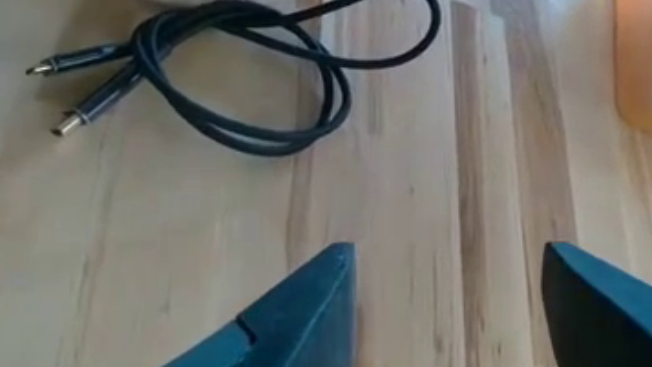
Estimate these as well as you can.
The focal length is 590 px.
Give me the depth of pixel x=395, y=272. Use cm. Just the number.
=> 30.0
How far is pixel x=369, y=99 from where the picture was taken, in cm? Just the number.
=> 33.0
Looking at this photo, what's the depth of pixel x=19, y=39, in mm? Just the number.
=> 271
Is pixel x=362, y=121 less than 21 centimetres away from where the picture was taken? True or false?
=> false
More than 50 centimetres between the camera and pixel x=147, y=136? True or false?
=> false
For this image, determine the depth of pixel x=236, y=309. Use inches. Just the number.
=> 10.5
